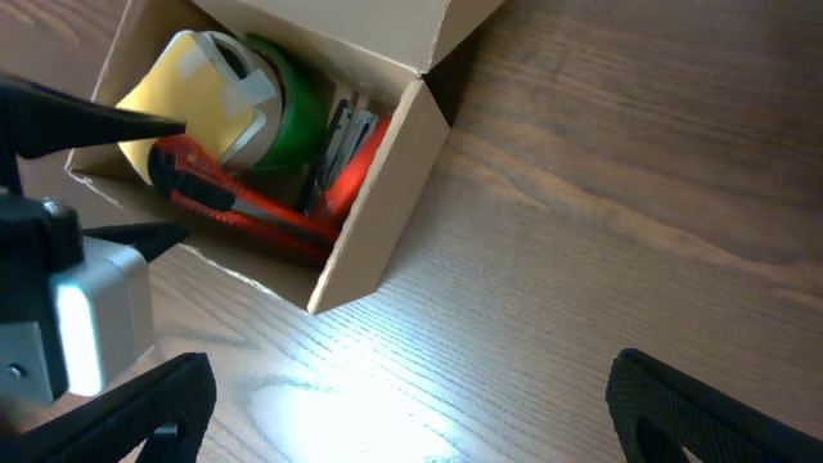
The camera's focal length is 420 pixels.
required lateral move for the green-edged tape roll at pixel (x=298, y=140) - Left.
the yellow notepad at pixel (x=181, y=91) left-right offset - 13 cm to the left.
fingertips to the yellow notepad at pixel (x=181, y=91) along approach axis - 17 cm.
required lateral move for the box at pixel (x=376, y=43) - Left.
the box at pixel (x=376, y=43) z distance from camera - 21 cm.
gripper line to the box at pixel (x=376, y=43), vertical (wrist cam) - 7 cm up.
